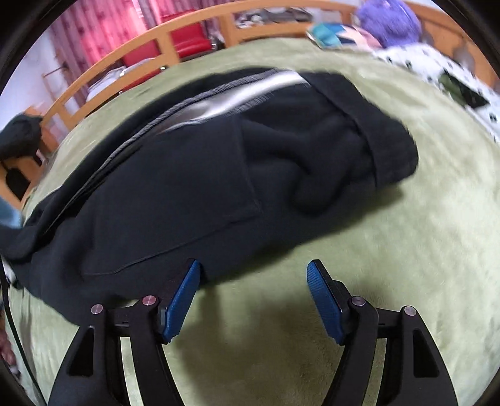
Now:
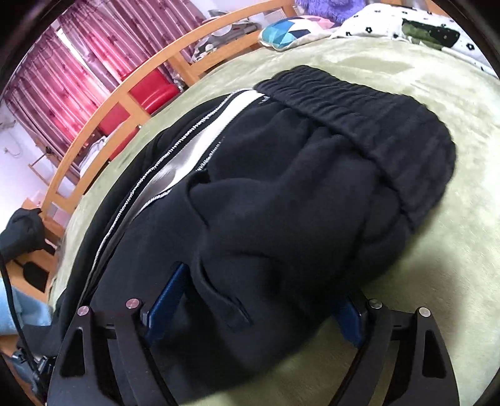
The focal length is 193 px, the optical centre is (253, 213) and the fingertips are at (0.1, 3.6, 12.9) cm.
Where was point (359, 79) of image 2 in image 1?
[376, 97]
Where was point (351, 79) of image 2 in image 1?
[369, 95]
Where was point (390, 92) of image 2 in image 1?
[395, 115]
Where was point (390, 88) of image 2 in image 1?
[396, 112]
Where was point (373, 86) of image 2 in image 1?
[383, 107]
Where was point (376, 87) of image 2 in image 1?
[385, 108]
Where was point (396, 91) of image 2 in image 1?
[399, 116]
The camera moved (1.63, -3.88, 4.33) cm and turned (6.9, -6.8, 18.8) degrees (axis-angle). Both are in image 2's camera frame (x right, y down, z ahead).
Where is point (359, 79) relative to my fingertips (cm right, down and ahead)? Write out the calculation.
In image 1: (376, 97)
Lens distortion: too large to triangulate
Estimated depth ≈ 18.6 cm
Right of the camera ≈ 14.4 cm
Down from the camera ≈ -18.4 cm
Offset = (right, down, depth) - fingertips = (14.4, -18.4, 18.6) - (0.1, 3.6, 12.9) = (14.3, -22.0, 5.7) cm
Between the fingers? no
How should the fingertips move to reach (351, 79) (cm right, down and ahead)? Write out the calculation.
In image 1: (369, 95)
Lens distortion: too large to triangulate
Estimated depth ≈ 19.3 cm
Right of the camera ≈ 13.6 cm
Down from the camera ≈ -18.6 cm
Offset = (right, down, depth) - fingertips = (13.6, -18.6, 19.3) - (0.1, 3.6, 12.9) = (13.5, -22.2, 6.4) cm
Between the fingers? no
